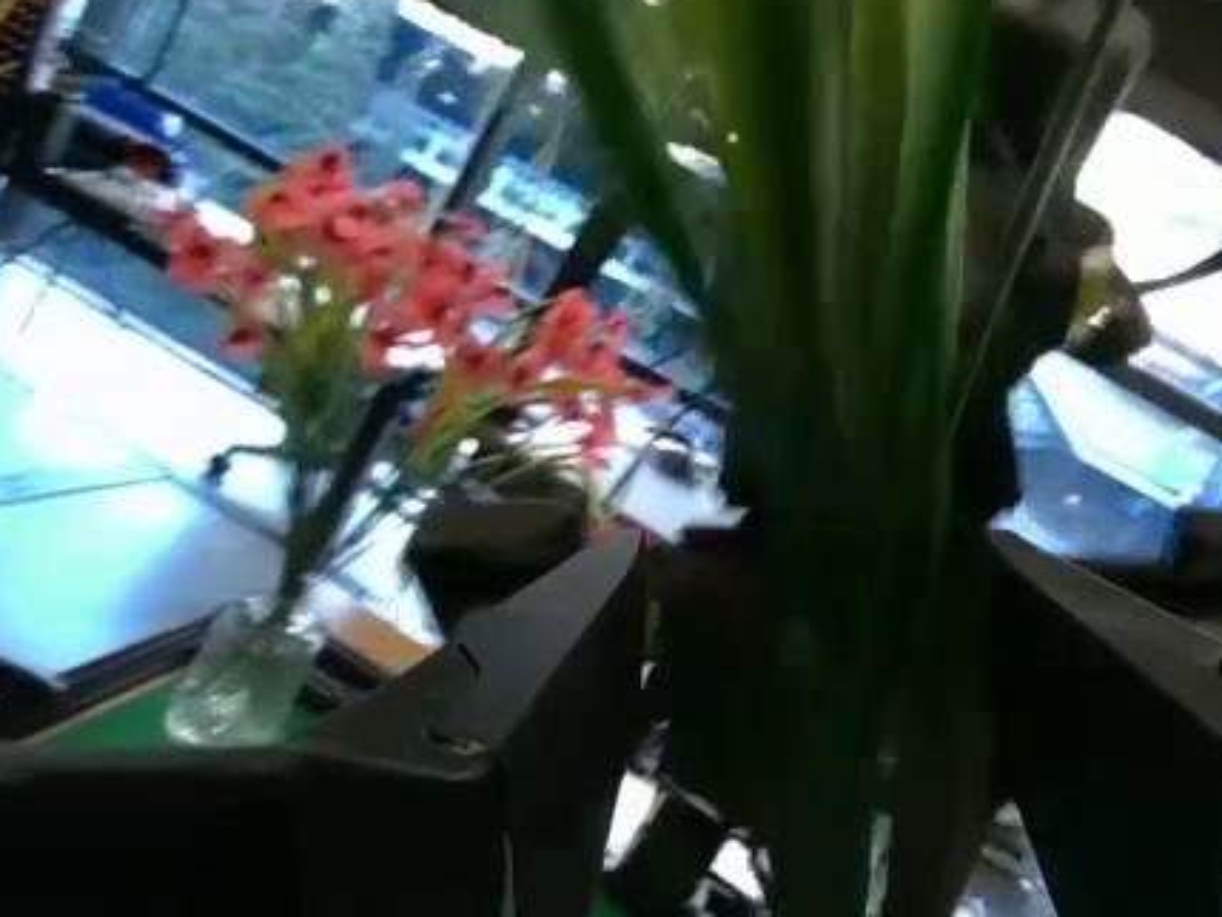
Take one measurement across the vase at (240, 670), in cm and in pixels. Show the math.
Physical size ≈ 6.4 cm
Edge pixels: (199, 650), (294, 698)
Size in pixels = sqrt((294 - 199)^2 + (698 - 650)^2) = 106 px
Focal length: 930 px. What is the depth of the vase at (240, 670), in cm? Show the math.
Distance = focal length * physical size / size in pixels = 930 * 6.4 / 106 = 56.2 cm
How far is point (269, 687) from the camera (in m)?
0.578
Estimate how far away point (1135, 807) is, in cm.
7.2
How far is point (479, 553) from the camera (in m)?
0.173
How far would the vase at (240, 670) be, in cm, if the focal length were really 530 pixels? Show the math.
Distance = focal length * physical size / size in pixels = 530 * 6.4 / 106 = 32.0 cm
